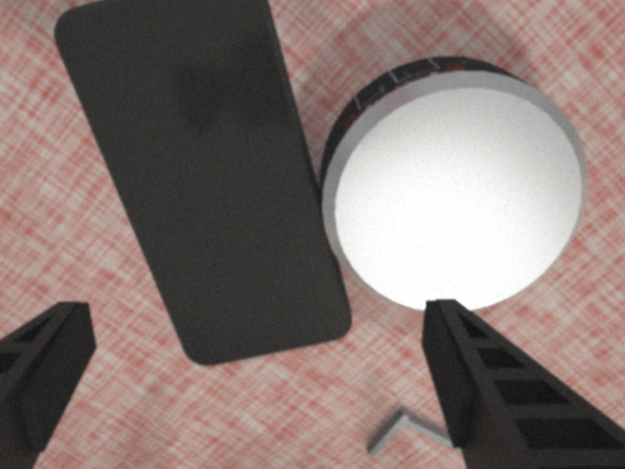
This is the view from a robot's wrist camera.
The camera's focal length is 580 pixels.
Looking through the camera, the phone at <209, 161> is about 202 millimetres away.
Looking through the camera, the point at <267, 337> is about 237 millimetres away.
Looking through the camera, the hex key at <411, 422> is about 262 millimetres away.
Looking through the camera, the point at <127, 464> is about 280 millimetres away.
Looking through the camera, the can at <450, 184> is about 179 millimetres away.
Looking through the camera, the point at <466, 67> is about 172 millimetres away.
From where the picture was taken, the point at <77, 451> is about 276 millimetres away.
